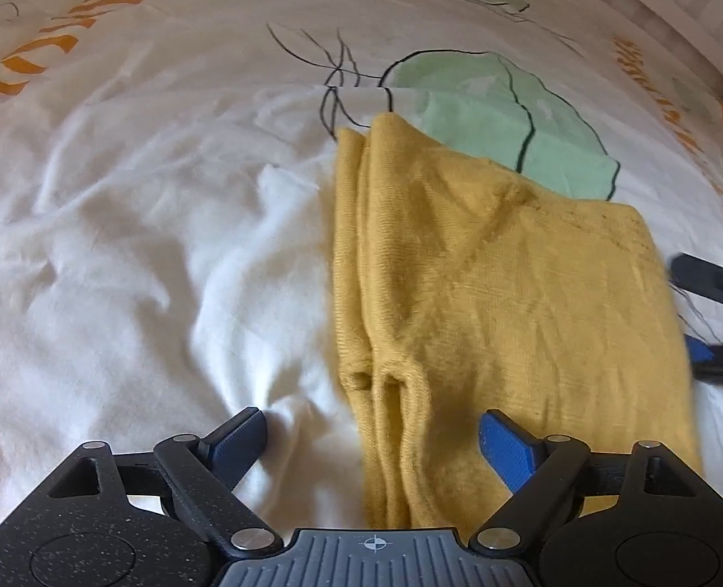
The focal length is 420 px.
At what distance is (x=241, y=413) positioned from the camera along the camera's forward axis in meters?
0.124

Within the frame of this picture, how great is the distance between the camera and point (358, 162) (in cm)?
20.2

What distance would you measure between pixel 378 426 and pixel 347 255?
2.86 inches

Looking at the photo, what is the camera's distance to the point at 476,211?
7.63 inches

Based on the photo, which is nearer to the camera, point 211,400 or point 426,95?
point 211,400

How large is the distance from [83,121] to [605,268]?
30.1cm

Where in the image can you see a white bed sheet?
(128, 239)

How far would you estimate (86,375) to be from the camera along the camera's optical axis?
4.74 inches

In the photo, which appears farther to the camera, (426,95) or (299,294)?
(426,95)

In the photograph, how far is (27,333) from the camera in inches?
4.72

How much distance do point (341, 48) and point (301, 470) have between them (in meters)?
0.315

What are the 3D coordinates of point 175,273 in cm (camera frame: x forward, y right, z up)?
(15.4, -7.4, 0.9)

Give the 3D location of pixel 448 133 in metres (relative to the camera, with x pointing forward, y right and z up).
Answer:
(0.275, 0.060, 0.114)

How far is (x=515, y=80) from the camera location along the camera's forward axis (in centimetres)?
36.6

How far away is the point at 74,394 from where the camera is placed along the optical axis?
11.6cm

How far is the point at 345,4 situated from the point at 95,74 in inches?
10.71

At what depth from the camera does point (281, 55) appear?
0.268 metres

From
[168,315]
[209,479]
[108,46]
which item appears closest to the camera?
[209,479]

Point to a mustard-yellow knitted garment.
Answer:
(491,295)
